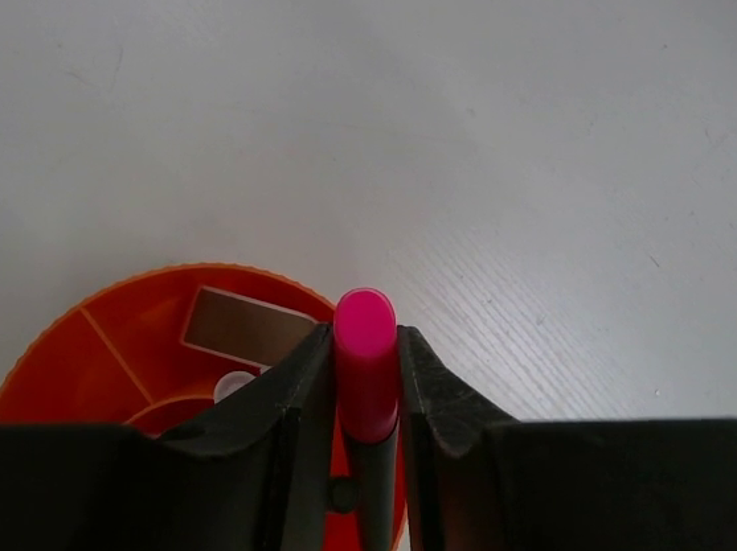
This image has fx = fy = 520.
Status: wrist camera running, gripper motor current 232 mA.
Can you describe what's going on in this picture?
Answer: Two dark gripper fingers are on either side of a black pen-like object with a bright pink end. Beneath them is a round orange-red container with dividers and a few small items inside. The rest of the view is a plain, pale grey surface with light scuffs.
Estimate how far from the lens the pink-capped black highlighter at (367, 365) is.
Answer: roughly 127 millimetres
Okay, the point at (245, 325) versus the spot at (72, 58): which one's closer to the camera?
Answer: the point at (245, 325)
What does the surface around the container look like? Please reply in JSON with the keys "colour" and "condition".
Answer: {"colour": "light grey", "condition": "mostly plain, with small scuffs and marks"}
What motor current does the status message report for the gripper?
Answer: The reported gripper motor current is 232 mA.
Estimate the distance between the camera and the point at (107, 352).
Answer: roughly 205 millimetres
